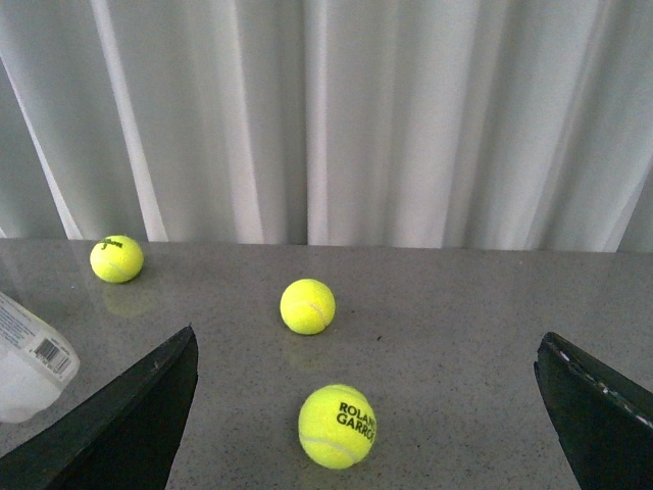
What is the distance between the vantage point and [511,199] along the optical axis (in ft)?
2.18

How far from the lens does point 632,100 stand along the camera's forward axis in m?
0.58

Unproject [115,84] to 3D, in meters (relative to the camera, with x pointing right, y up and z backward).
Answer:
(-0.286, 0.224, -0.545)

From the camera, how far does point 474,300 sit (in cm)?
57.1

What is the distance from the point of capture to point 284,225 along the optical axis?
703 mm

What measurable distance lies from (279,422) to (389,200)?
16.42 inches

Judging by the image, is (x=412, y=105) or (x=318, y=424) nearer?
(x=318, y=424)

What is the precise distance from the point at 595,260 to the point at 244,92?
2.021 ft

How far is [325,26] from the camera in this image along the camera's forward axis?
0.52 m

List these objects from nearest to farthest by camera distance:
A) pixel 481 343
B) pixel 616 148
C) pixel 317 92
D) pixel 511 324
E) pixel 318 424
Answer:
1. pixel 318 424
2. pixel 481 343
3. pixel 511 324
4. pixel 317 92
5. pixel 616 148

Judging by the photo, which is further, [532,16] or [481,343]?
[532,16]

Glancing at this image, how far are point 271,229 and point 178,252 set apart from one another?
0.526 feet

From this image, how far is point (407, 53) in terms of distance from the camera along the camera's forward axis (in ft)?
1.84

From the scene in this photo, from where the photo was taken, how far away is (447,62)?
0.54 metres

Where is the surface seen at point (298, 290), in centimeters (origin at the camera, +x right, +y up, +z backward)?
(-3.4, -4.8, -48.2)

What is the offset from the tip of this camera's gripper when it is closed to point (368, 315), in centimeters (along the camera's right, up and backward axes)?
(4.8, -6.5, -43.9)

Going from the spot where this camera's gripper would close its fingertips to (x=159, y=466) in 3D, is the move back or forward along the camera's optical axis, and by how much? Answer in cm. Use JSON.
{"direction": "back", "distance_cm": 1.7}

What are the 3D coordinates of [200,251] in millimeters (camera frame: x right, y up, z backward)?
(-212, -3, -680)

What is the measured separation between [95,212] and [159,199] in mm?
138

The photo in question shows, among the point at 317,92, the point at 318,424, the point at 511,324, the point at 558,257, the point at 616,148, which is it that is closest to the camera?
the point at 318,424

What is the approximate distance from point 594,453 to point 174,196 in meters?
0.67

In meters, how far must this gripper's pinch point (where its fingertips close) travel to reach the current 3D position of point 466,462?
0.33

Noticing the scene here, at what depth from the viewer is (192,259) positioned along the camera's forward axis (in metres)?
0.66

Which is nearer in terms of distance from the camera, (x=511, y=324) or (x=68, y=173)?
(x=511, y=324)

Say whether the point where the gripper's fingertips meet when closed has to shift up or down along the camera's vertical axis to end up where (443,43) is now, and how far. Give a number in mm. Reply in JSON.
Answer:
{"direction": "up", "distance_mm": 296}

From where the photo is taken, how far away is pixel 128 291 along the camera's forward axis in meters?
0.58

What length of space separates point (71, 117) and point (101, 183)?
0.369ft
